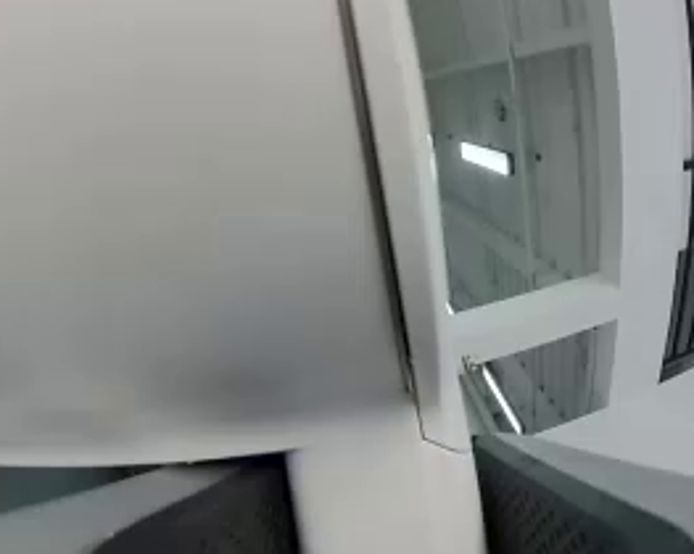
camera proximity pixel (639,27) vs pixel (610,370) ... pixel (639,27)
depth to pixel (434,104) ... 5.27 m
pixel (668,433) range from camera ... 2.08 m
pixel (523,48) range from camera ... 2.44 m
distant one of pixel (642,433), pixel (502,225) ... pixel (502,225)
